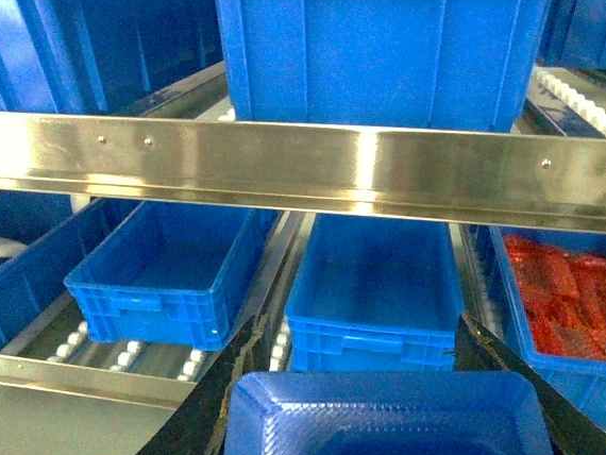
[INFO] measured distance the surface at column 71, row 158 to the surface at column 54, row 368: 58.7 centimetres.
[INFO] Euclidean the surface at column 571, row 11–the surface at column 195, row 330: 92.8 centimetres.
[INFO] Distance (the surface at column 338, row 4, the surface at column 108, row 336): 81.8 centimetres.
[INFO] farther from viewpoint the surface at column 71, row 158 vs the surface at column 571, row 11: The surface at column 571, row 11.
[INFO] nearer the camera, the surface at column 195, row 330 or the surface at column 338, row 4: The surface at column 338, row 4.
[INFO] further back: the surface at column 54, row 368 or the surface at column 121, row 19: The surface at column 54, row 368.
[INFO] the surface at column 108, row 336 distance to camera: 93.1 centimetres.
